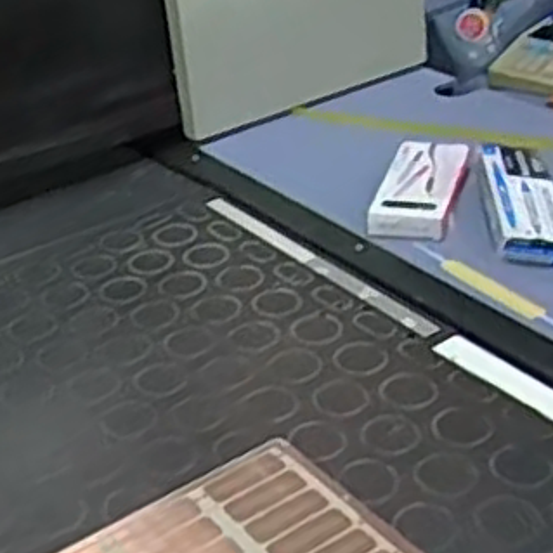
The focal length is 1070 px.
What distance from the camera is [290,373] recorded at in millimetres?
850

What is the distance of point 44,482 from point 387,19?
33.60 inches

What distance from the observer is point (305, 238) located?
3.418ft

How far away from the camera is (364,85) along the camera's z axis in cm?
143.6

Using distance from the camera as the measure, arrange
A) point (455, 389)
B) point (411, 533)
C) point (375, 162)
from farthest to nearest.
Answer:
point (375, 162) → point (455, 389) → point (411, 533)

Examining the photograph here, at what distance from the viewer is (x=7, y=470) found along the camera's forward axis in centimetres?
76.4

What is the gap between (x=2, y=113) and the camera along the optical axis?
5.129ft

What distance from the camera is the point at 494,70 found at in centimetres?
185.1

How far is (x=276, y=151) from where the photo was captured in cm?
120.8

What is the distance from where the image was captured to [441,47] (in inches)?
74.23

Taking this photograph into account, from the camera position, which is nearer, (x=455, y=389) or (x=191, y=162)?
(x=455, y=389)

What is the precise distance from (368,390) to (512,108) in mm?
673

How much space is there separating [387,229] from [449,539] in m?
0.403

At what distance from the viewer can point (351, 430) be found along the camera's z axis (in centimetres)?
77.6

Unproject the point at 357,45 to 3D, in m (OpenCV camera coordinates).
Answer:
(0.108, -0.306, 1.413)

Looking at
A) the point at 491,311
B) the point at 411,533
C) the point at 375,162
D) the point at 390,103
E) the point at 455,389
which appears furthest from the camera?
the point at 390,103

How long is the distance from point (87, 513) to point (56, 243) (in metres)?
0.404

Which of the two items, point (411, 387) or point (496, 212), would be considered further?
point (496, 212)

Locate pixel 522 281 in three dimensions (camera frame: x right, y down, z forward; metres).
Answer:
(0.218, 0.004, 0.953)

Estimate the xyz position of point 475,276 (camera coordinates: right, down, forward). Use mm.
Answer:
(176, 0, 950)

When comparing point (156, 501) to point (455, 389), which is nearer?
point (156, 501)

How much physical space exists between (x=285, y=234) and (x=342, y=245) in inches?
2.55

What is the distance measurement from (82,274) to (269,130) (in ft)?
1.173
